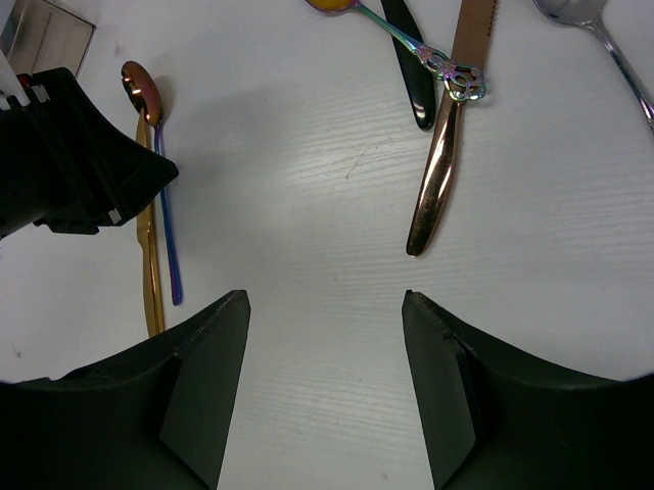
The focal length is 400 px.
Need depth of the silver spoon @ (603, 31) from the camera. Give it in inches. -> 7.8 inches
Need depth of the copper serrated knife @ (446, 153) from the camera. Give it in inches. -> 9.1 inches
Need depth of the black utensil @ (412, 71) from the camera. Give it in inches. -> 9.4 inches
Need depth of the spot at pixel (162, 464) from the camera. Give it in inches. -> 3.0 inches
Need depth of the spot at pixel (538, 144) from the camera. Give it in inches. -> 8.4 inches
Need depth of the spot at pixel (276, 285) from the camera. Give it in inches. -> 11.5 inches
